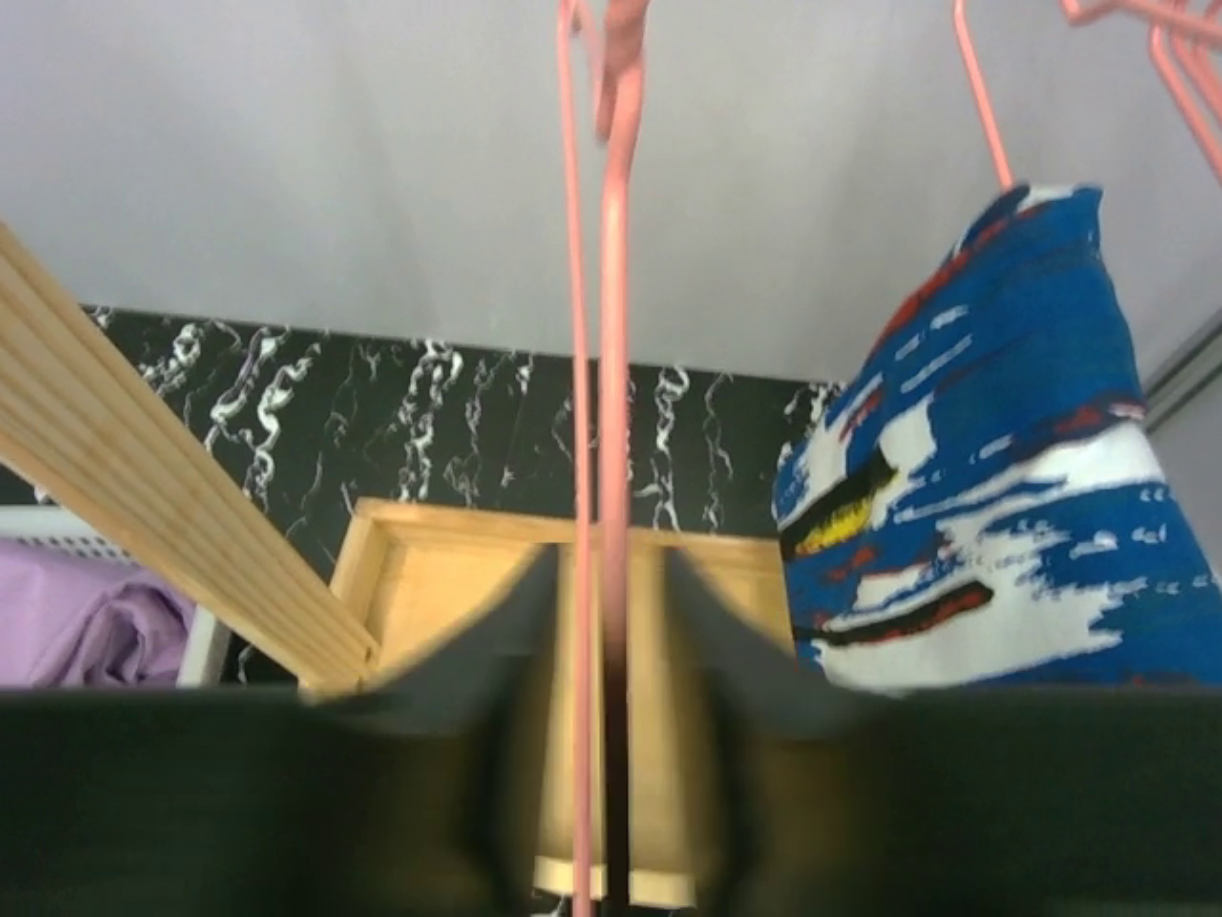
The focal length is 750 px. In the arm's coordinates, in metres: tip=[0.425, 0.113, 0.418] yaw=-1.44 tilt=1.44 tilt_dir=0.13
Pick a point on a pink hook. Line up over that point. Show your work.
Pink hook: pixel (984, 113)
Where the gripper would land: (621, 824)
Gap right in the picture ≈ 0.212 m
Gap up in the picture ≈ 0.334 m
Picture right, in the arm's axes = (cos(yaw), sin(yaw)) = (cos(-1.44), sin(-1.44)) = (0.130, -0.991)
Picture up, in the arm's axes = (-sin(yaw), cos(yaw)) = (0.991, 0.130)
Move = gap right × picture right + gap up × picture up = 0.212 × (0.130, -0.991) + 0.334 × (0.991, 0.130) = (0.359, -0.167) m
Goal = tip + move = (0.425, 0.113) + (0.359, -0.167) = (0.784, -0.054) m
Length of the move = √(0.359² + (-0.167)²) = 0.396 m
Lined up before the move (within 0.02 m)? 0.396 ≥ 0.02, so no
